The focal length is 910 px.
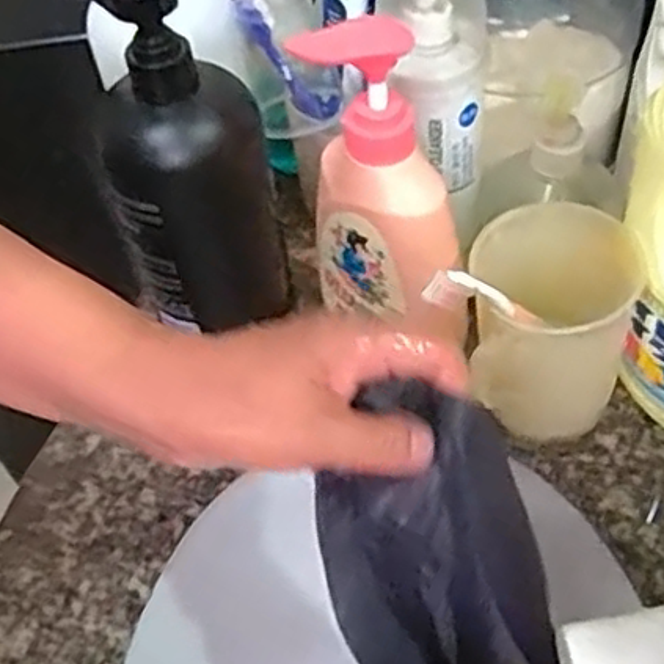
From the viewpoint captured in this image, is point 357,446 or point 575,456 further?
point 575,456

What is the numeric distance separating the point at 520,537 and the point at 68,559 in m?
0.24

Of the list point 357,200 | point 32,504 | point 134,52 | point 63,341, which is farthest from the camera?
point 32,504

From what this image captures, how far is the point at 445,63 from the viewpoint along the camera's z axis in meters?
0.48

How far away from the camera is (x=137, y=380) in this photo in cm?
34.4

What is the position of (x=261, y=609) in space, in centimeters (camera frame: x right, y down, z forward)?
(-4.1, 16.5, 56.3)

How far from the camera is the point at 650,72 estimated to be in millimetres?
485

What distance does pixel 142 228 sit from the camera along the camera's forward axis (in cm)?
47.0

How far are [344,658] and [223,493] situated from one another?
129mm

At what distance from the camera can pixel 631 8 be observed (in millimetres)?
516

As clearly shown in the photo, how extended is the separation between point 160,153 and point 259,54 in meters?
0.12

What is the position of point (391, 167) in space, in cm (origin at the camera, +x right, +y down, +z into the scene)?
(3.0, -8.2, 45.3)

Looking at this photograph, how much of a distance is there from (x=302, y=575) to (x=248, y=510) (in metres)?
0.06

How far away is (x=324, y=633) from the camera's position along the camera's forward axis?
573 mm

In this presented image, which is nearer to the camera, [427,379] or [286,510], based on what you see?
[427,379]

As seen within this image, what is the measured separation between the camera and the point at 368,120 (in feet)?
1.45

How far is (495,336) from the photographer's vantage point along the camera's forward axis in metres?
0.45

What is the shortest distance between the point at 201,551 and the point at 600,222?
29.5 cm

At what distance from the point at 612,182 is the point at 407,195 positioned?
0.15m

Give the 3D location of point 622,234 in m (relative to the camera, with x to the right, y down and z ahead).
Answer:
(0.153, -0.051, 0.468)

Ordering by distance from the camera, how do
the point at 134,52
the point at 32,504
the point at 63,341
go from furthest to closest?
the point at 32,504
the point at 134,52
the point at 63,341

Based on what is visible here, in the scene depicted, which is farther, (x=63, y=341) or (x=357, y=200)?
(x=357, y=200)

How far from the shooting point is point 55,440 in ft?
1.82
